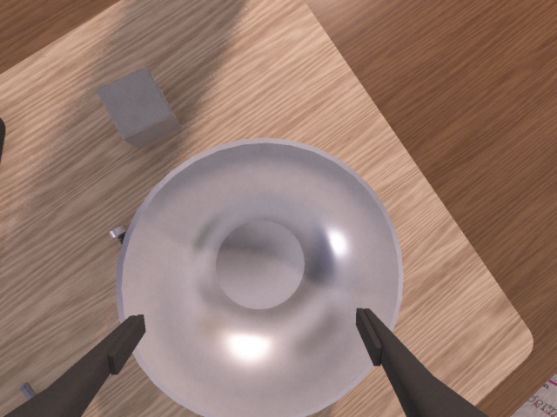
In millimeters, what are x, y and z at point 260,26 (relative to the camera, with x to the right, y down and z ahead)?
(-13, -136, 233)

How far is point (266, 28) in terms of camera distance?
0.234 m

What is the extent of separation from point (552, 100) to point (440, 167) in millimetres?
121

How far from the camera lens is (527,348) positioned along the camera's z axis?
0.266m

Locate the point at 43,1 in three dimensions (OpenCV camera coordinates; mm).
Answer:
(-160, -141, 212)

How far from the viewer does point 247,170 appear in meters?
0.205

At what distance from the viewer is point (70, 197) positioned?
21.5cm

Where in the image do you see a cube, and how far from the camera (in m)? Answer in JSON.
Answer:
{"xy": [138, 109], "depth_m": 0.189}

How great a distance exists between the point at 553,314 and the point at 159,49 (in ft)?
1.265

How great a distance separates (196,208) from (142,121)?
0.205ft

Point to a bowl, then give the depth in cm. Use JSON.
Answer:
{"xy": [258, 279], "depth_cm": 22.9}

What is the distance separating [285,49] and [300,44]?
1.2 cm

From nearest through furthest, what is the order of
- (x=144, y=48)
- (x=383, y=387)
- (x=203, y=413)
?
(x=203, y=413) → (x=144, y=48) → (x=383, y=387)

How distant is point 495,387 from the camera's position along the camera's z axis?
262mm

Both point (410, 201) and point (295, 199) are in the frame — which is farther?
point (410, 201)

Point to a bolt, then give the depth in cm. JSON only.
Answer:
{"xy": [118, 233], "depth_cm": 20.9}

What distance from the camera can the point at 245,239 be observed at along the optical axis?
0.228 metres

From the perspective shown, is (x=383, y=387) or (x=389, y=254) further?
(x=383, y=387)

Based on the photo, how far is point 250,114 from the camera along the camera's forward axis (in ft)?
0.762

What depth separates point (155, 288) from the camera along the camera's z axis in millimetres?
195
